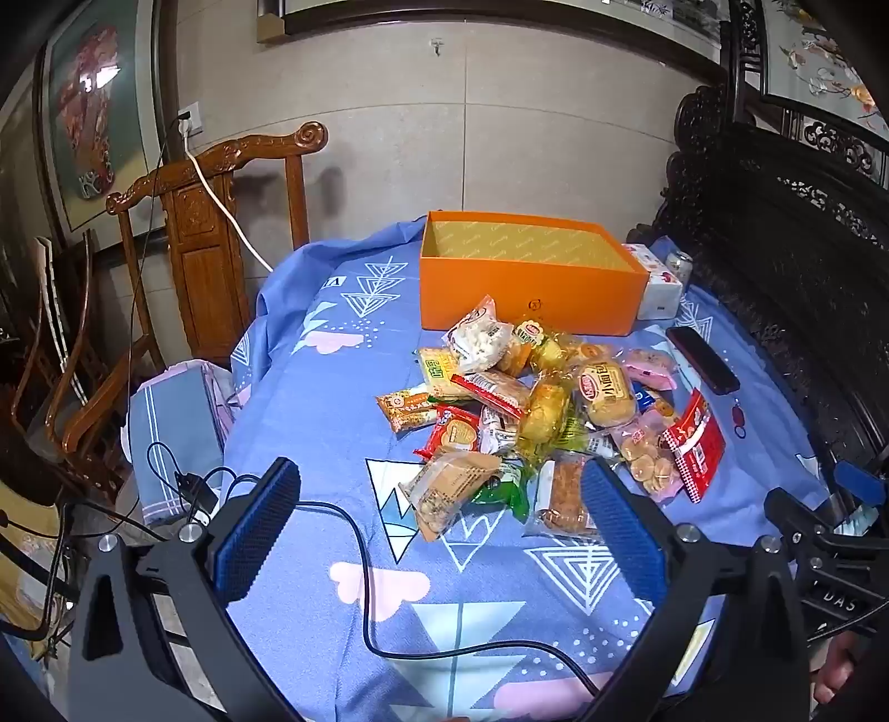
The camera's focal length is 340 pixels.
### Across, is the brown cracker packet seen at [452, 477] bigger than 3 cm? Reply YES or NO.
YES.

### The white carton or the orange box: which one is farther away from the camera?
The white carton.

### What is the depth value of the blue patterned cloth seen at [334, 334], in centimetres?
49.6 cm.

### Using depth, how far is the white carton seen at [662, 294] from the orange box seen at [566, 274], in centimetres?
22.4 cm.

